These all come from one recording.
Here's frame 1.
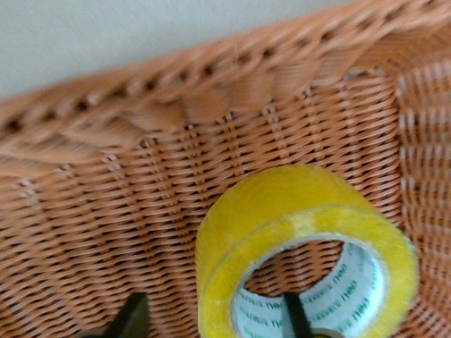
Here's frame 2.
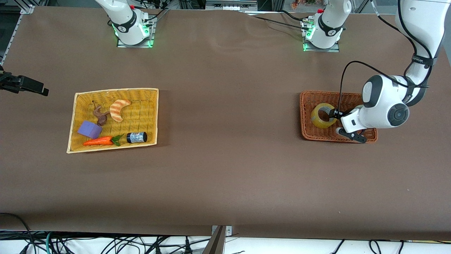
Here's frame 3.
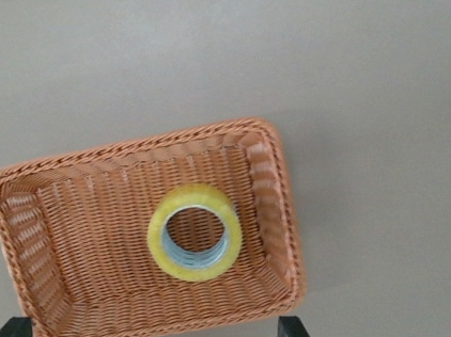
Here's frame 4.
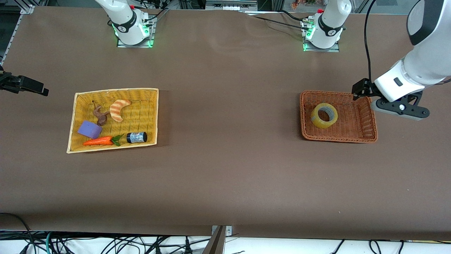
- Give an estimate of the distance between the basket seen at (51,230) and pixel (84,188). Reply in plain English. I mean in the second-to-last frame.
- Just about 7.5 centimeters.
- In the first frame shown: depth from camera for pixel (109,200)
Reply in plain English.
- Around 18.3 centimeters.
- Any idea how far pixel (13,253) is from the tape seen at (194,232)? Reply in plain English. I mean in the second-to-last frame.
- Looks like 22.2 centimeters.
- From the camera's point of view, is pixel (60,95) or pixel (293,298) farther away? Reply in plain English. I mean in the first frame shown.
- Pixel (293,298), it's more distant.
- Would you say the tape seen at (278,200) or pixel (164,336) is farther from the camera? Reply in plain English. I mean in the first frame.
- Pixel (164,336) is farther.
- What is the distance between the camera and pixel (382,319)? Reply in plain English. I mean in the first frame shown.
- 17.5 centimeters from the camera.
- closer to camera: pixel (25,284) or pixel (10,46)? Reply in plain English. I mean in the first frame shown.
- It's pixel (10,46).
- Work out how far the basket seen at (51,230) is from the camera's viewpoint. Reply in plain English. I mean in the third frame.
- Maybe 51.8 centimeters.
